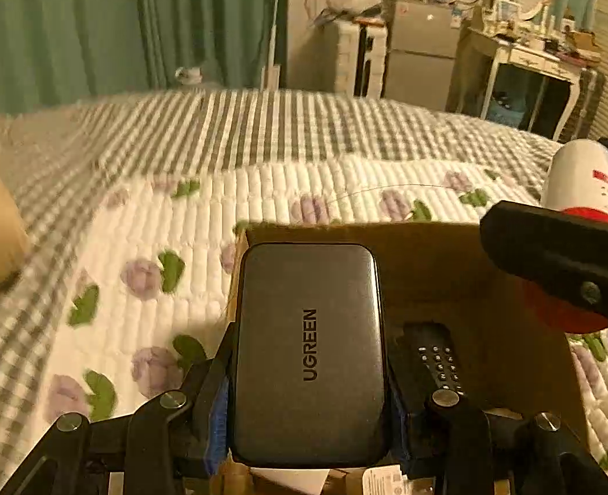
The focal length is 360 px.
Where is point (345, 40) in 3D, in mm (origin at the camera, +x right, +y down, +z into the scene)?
(209, -1043, 1579)

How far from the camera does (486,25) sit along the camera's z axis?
5.302ft

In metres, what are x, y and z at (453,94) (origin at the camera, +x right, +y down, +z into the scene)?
(0.966, -0.983, 2.014)

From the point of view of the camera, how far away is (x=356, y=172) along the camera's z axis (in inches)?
17.15

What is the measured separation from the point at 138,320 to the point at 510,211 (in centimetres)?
29.6

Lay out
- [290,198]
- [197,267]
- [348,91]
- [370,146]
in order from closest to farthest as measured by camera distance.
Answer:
[197,267], [290,198], [370,146], [348,91]

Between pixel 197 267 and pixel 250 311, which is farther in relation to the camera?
pixel 197 267

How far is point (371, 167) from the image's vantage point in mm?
446

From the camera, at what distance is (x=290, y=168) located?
0.436 m

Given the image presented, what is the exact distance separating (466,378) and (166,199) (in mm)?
371

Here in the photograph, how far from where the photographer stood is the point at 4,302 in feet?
0.669

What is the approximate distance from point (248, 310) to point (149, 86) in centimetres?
243.0

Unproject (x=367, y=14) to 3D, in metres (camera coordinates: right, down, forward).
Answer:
(0.327, -1.209, 1.555)

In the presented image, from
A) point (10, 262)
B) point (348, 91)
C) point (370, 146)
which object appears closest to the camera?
point (10, 262)

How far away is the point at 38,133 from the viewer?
461 mm

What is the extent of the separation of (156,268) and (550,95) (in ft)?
8.786

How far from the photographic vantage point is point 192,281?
1.074ft

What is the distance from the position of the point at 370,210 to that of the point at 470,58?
2.048 metres

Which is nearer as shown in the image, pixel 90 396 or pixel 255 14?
pixel 90 396

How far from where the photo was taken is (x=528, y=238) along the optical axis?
0.238 ft

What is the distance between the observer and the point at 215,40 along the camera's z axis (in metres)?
1.939

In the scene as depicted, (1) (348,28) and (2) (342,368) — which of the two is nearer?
(2) (342,368)

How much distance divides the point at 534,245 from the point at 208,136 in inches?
19.20
